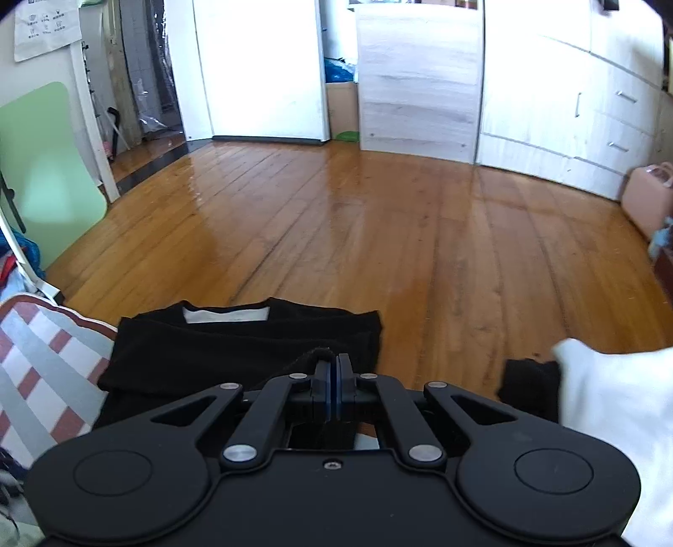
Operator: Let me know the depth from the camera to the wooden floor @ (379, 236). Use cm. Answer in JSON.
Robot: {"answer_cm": 66.1}
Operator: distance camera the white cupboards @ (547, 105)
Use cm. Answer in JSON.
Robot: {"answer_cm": 75.0}
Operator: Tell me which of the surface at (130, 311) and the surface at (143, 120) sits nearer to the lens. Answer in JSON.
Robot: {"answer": "surface at (130, 311)"}
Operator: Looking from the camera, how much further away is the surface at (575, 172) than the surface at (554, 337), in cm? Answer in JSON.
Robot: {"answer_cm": 42.5}
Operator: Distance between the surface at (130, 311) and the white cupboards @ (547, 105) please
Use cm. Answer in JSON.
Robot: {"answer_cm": 136.3}
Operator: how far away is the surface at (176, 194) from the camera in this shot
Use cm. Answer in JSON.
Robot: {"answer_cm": 95.5}
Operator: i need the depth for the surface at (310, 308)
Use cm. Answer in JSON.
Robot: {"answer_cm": 49.7}
